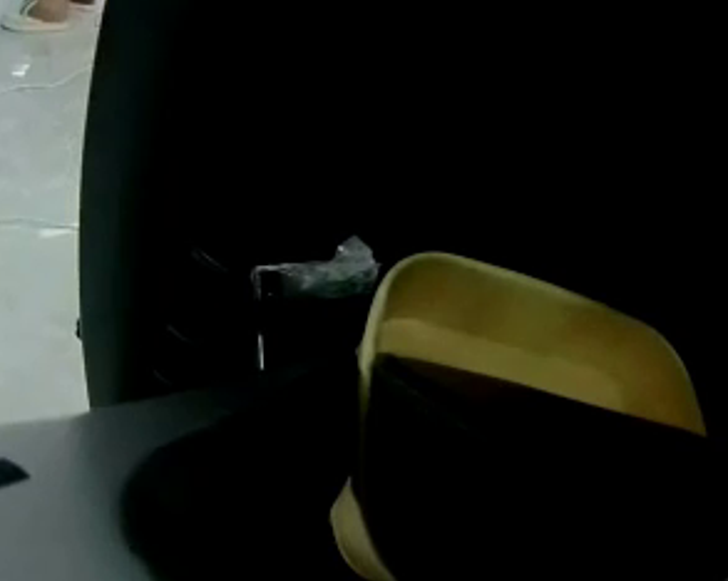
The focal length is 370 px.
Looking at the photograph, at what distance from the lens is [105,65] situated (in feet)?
0.313

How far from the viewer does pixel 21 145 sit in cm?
79.8

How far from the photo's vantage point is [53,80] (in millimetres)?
956

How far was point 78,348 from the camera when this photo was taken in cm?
69.5

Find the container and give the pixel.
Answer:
(530, 326)

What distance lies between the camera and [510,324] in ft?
0.455

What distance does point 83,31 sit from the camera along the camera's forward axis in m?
1.156

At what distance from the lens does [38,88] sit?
2.972 ft
